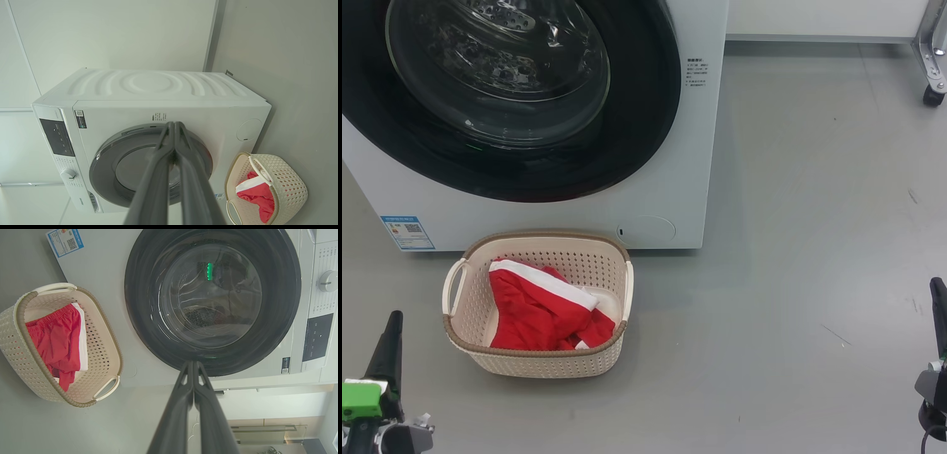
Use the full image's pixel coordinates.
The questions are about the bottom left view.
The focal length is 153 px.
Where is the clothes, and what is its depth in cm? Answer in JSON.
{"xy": [57, 344], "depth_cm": 36.1}
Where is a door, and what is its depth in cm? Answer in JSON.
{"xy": [140, 306], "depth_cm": 42.2}
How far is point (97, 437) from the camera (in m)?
0.549
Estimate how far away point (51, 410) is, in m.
0.398
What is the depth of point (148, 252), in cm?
35.5
